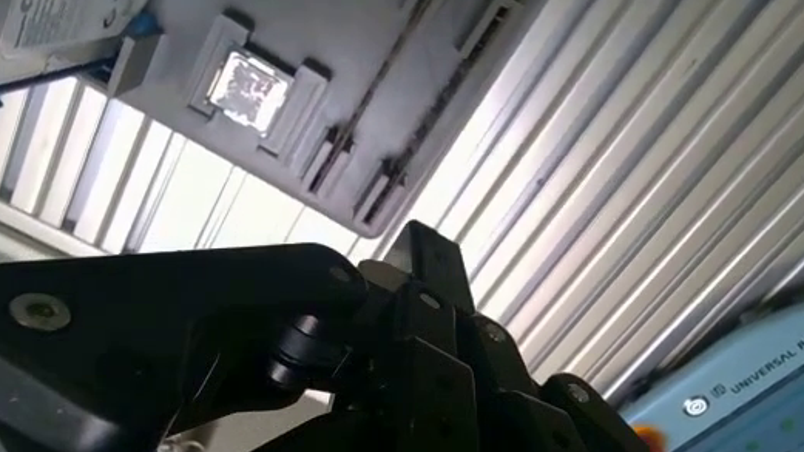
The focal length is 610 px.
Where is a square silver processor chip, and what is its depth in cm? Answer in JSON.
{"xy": [250, 90], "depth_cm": 32.5}
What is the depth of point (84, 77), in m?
0.29
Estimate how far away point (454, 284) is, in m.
0.14
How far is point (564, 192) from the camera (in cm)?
37.4
